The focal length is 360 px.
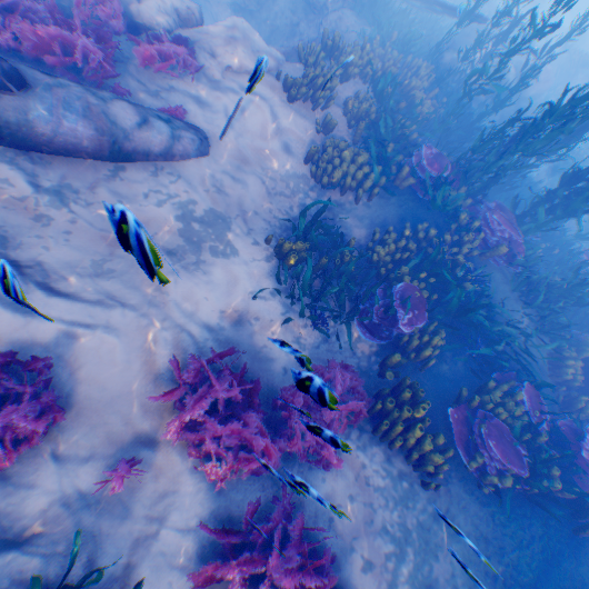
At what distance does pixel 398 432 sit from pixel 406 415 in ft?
1.03

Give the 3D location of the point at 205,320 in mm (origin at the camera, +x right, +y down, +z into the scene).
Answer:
(-1437, 402, 5881)

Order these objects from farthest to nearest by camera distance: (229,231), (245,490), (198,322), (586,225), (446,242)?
1. (586,225)
2. (446,242)
3. (229,231)
4. (198,322)
5. (245,490)

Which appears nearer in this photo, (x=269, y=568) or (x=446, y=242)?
(x=269, y=568)

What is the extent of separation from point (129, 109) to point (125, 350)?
13.6ft

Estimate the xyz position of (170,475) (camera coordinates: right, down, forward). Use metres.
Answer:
(-1.58, 2.30, 4.82)

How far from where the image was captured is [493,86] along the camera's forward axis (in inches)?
359

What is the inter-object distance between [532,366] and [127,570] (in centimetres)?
873

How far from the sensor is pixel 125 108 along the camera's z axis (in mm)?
6049

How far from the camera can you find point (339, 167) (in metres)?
8.37

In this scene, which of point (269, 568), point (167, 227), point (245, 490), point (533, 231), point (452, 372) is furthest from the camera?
point (533, 231)

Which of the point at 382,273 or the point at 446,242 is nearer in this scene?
the point at 382,273

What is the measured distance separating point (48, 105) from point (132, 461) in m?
5.19

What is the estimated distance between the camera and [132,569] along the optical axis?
4.34 metres

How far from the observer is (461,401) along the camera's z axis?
6785 mm

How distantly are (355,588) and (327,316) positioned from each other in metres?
3.81

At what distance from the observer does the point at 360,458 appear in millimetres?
5914

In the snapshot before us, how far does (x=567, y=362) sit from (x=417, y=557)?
610cm

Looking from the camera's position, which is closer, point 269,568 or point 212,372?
point 269,568

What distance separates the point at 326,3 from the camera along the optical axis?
13.3 metres

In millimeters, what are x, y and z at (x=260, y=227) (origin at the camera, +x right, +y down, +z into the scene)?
(-686, -1407, 7289)

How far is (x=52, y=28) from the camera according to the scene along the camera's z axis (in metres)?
5.88

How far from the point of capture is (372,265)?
7494mm
